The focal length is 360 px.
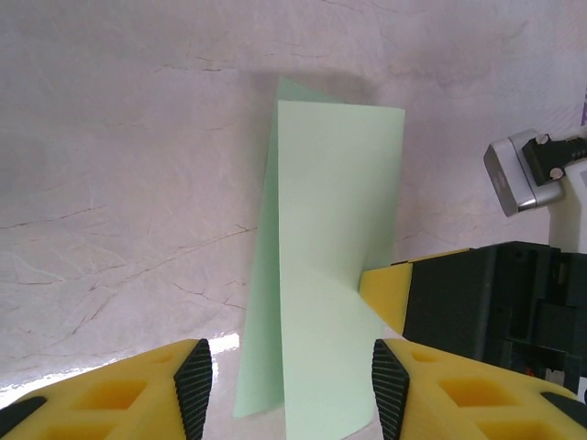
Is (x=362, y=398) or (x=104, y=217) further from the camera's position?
(x=362, y=398)

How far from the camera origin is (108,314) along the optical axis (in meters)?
0.15

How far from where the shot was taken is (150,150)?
156mm

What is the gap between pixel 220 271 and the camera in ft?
0.60

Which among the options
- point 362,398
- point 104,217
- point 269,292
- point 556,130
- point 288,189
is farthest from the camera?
point 556,130

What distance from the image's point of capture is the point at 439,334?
0.16 meters

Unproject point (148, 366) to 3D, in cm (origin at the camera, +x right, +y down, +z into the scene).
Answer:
(-2.9, 3.0, 7.4)

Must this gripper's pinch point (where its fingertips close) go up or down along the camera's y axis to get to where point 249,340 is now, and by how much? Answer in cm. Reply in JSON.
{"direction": "down", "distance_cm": 3.1}

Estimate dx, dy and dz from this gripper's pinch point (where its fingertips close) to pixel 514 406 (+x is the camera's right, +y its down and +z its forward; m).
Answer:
(0.036, -0.005, -0.034)

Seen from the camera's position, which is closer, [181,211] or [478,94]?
[181,211]

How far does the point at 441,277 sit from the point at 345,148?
86mm

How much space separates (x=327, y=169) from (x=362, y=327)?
100 millimetres

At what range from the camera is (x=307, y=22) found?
0.20 m

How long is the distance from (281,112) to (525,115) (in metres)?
0.36

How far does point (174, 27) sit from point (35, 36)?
0.05 meters

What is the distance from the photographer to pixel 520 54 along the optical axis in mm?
373

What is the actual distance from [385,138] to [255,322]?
0.13m

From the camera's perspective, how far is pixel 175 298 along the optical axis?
171 mm

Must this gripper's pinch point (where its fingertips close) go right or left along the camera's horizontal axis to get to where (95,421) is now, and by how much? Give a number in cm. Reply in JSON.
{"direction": "left", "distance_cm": 3.1}

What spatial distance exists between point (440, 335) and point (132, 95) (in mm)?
169

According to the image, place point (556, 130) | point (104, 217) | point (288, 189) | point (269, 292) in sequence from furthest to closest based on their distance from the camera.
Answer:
point (556, 130) > point (269, 292) > point (288, 189) > point (104, 217)

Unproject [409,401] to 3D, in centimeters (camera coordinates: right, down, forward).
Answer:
(2.3, 3.5, 6.9)

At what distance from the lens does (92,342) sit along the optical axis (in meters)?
0.15

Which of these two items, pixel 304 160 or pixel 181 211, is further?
pixel 304 160

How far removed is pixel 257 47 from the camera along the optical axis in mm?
181

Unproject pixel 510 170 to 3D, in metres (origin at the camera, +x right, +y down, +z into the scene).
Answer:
(0.116, -0.027, 0.186)

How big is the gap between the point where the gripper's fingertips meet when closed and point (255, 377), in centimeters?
12.7
